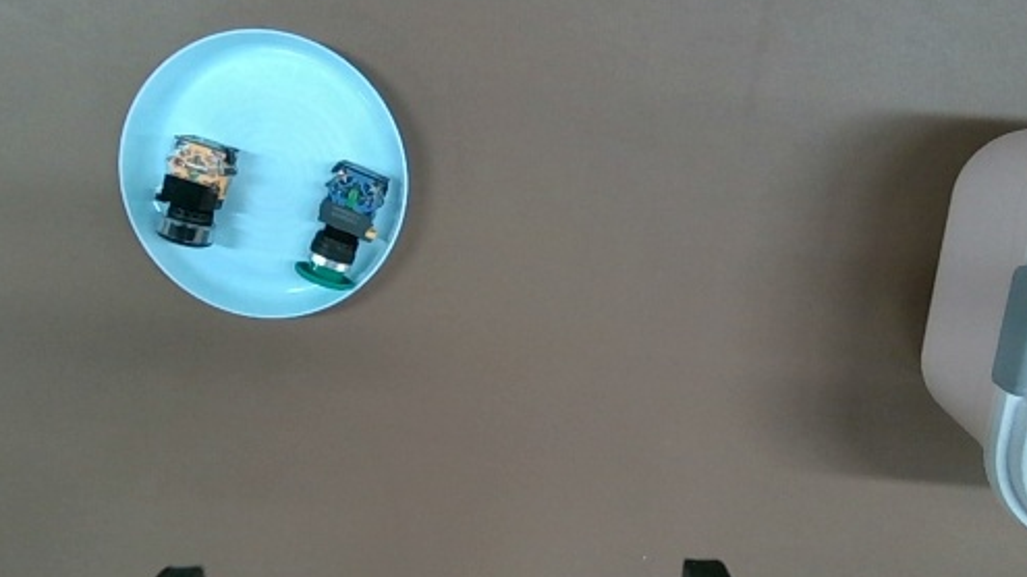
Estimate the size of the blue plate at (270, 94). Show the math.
Actual span ≈ 18.3 cm
Edges: (263, 30), (263, 316)
Apparent span = 316 - 30 = 286 px
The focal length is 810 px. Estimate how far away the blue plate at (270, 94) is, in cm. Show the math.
Depth = focal length · actual span / apparent span = 810 · 18.3 / 286 = 51.8 cm
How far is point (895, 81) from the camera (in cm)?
51.1
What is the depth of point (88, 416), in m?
0.568
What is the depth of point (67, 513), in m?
0.585
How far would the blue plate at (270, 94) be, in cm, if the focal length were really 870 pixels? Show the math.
Depth = focal length · actual span / apparent span = 870 · 18.3 / 286 = 55.7 cm
